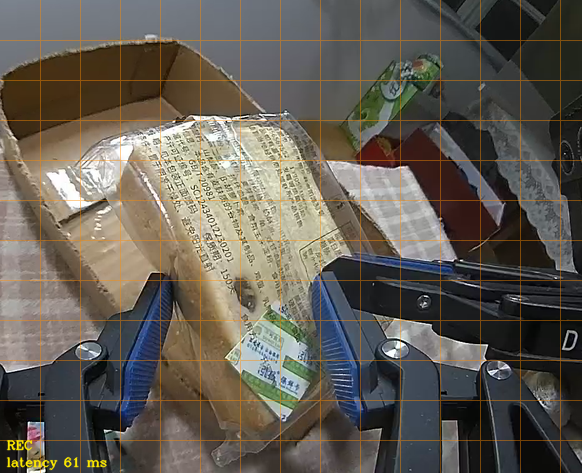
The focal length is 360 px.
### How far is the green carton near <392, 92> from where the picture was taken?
80.3 cm

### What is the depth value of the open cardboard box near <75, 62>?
18.9 cm

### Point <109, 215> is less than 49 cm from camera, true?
yes

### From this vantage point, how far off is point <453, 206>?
77.9 cm

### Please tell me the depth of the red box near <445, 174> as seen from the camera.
75.7 cm

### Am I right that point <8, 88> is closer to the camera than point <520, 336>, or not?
no

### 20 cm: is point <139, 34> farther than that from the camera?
yes

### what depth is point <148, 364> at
8.6 cm

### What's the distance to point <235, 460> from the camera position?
17.7 cm

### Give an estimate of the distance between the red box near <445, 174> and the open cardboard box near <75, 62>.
75.5 cm

